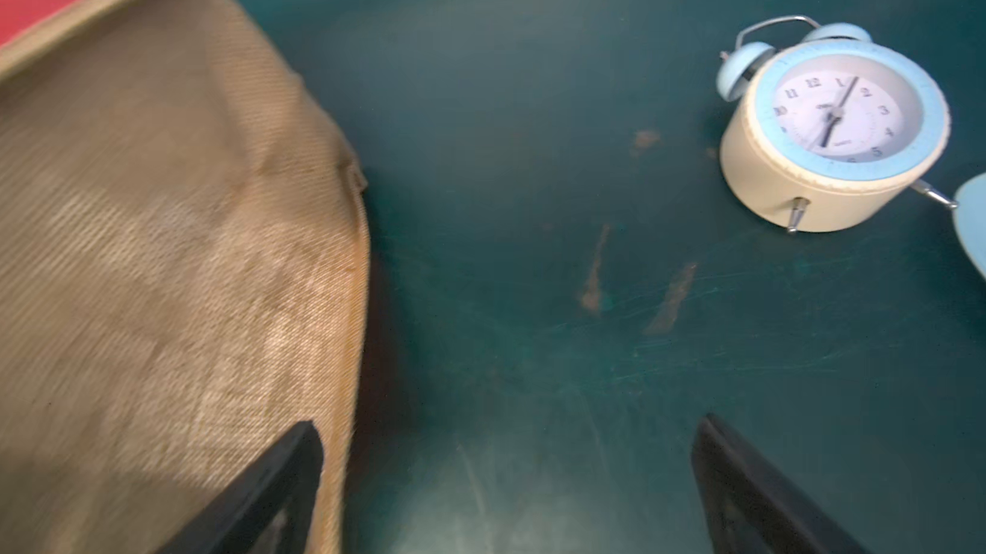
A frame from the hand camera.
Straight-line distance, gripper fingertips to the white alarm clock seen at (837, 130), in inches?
8.6 inches

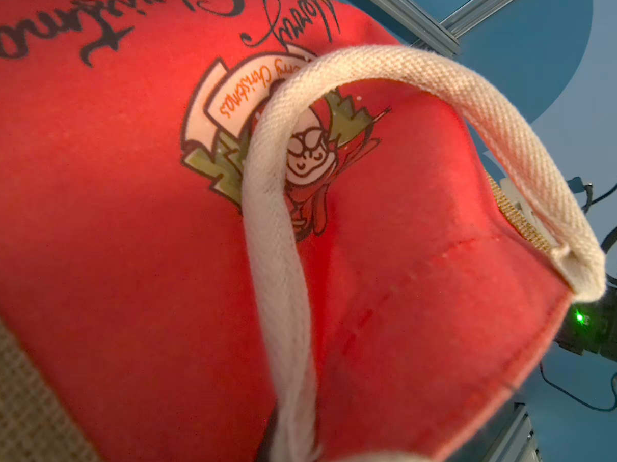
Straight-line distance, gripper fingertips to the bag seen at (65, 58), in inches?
4.5 inches

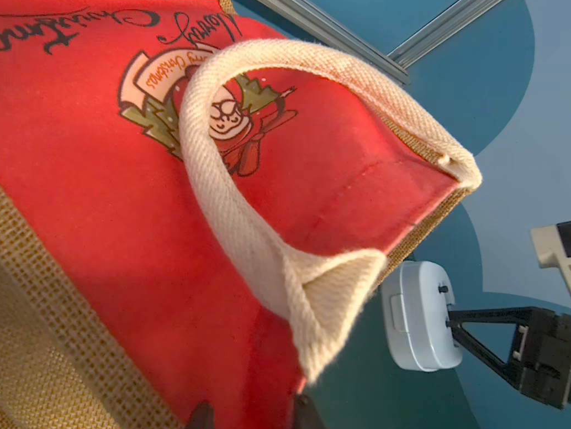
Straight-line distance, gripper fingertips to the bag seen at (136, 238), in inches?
2.3 inches

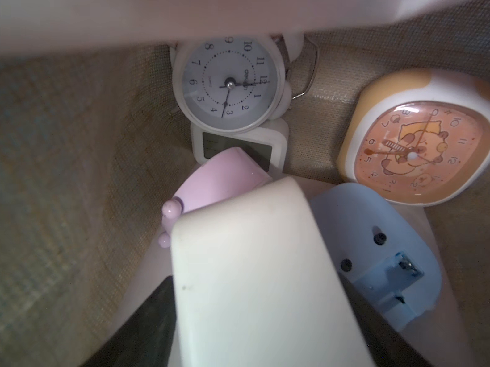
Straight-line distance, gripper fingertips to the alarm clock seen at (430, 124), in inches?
6.5 inches

